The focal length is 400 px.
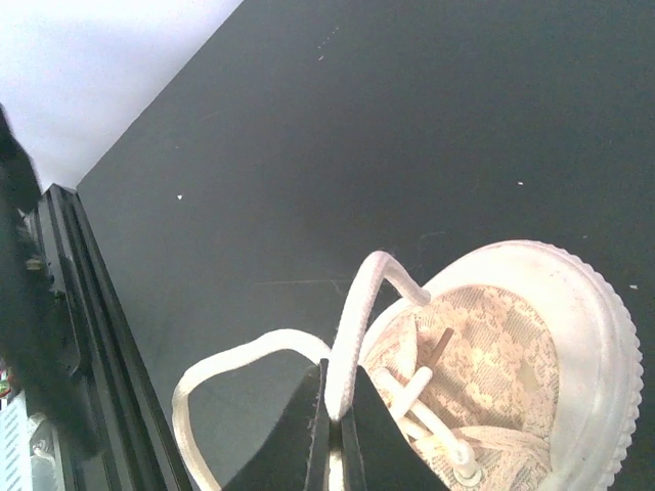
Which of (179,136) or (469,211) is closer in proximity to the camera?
(469,211)

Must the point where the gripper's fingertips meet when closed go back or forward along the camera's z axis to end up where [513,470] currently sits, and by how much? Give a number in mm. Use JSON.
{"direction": "forward", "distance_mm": 35}

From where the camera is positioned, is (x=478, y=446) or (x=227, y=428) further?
(x=227, y=428)

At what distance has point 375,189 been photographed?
0.920 ft

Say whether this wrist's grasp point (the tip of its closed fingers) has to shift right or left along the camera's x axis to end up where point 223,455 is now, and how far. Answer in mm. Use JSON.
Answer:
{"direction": "left", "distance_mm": 64}

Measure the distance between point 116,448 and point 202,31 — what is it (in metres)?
0.610

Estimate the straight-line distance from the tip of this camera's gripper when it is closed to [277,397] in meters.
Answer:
0.161

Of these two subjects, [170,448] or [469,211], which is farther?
[170,448]

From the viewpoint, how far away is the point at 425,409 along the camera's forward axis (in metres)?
0.146

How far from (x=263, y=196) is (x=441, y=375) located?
0.227 meters

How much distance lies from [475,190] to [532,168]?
0.108 ft

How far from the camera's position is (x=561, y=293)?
145 mm

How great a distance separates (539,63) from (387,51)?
135 millimetres

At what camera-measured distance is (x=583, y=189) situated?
20.7 cm

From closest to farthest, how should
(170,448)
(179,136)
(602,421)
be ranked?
(602,421) → (170,448) → (179,136)

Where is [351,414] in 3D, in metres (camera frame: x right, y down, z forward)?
(0.005, 0.030, 0.072)

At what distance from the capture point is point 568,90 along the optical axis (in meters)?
0.239

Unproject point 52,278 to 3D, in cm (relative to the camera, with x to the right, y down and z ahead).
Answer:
(-30.6, 3.6, 44.7)

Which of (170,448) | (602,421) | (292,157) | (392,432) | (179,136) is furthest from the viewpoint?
(179,136)

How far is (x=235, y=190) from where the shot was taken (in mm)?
367

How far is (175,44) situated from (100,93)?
0.455ft

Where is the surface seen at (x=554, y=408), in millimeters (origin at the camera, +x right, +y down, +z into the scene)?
(78, 55, 135)

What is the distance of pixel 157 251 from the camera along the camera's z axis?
38.8 centimetres

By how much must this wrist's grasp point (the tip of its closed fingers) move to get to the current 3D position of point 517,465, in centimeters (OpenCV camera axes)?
(6.1, 3.9, 3.5)

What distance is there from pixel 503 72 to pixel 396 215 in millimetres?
125

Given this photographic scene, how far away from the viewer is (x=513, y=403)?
0.142m

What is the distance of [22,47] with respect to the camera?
1.749 ft
